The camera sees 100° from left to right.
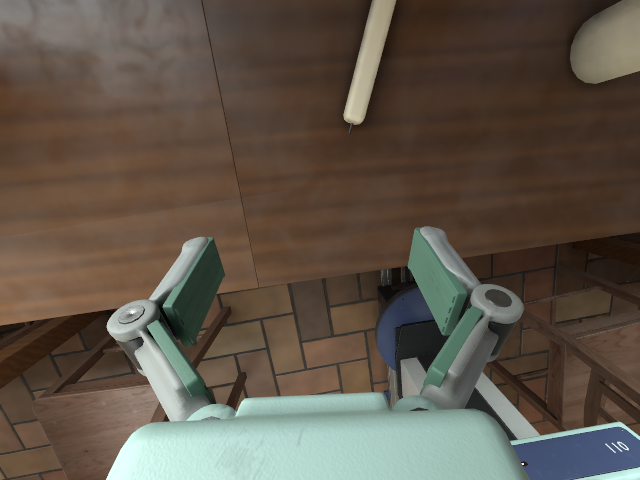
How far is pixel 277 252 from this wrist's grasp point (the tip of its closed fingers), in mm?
171

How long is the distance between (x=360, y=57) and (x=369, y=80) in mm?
21

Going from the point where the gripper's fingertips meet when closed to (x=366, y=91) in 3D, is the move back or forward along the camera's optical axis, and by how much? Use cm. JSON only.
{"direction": "forward", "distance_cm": 11.2}

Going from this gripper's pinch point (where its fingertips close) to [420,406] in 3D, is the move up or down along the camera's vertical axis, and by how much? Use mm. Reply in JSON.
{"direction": "down", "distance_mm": 33}

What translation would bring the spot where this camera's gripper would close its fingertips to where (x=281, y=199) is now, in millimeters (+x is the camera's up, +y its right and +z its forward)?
(49, -39, 150)

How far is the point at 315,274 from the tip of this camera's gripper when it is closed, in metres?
0.18

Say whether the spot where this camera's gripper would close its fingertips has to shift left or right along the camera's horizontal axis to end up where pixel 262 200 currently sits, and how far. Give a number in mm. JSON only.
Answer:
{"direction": "left", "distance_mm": 59}

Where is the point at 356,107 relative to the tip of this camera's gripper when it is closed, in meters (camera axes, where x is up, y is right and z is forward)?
(0.130, 0.037, 0.115)

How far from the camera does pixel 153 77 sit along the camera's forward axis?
25.0 centimetres

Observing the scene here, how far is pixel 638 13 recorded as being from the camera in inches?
8.51

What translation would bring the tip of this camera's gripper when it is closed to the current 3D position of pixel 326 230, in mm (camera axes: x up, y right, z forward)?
(16, 10, 162)

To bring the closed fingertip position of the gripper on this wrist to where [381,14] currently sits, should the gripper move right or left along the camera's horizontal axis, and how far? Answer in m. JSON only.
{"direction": "right", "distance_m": 0.056}

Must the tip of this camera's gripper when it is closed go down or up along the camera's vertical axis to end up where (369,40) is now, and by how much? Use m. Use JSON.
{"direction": "up", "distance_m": 0.183}

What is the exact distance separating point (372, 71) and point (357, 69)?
0.045 feet

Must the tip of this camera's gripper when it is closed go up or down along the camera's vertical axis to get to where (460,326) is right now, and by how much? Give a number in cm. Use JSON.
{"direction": "down", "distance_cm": 2.1}

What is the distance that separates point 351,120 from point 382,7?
0.09m

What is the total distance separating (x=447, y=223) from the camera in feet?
1.01

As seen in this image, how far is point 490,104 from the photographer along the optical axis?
0.914ft

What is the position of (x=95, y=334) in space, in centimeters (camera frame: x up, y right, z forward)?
(-43.9, -104.2, 124.3)

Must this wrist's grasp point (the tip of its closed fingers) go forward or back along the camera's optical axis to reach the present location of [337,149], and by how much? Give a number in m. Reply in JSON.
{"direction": "forward", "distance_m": 0.142}
